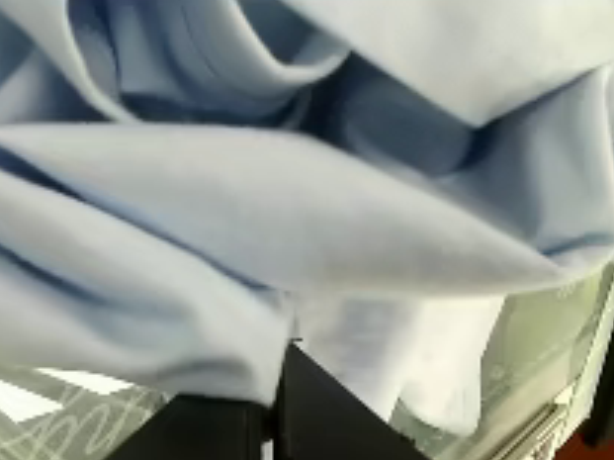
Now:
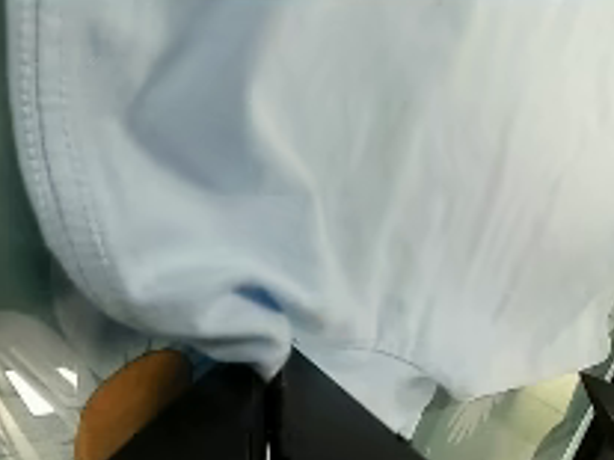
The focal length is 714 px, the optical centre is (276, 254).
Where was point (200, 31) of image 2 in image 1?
out of view
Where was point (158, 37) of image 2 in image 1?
out of view
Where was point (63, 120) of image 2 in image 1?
out of view
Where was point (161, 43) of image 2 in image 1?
out of view
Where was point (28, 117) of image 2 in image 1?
out of view
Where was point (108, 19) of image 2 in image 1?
out of view
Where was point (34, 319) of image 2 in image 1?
out of view
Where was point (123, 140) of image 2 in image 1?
out of view
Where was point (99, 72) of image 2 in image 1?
out of view
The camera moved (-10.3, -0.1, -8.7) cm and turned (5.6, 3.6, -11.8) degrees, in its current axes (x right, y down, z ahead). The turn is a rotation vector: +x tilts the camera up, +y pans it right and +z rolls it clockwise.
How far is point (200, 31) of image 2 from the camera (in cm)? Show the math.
Same point in image 1: out of view, so can't triangulate
Estimated depth: about 14.8 cm
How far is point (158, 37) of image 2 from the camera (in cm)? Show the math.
Same point in image 1: out of view, so can't triangulate
Estimated depth: about 14.1 cm
